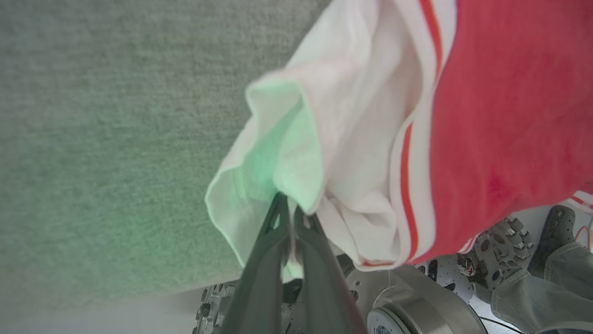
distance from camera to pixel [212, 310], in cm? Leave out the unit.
27.9
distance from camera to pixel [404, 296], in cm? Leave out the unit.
28.2
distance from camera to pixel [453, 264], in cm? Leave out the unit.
39.1
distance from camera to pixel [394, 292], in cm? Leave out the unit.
29.9
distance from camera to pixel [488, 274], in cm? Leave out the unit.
39.4
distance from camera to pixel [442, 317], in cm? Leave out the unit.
25.0
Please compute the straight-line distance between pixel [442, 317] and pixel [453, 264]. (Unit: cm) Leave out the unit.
18.0
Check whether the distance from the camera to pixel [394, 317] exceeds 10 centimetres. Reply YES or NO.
YES
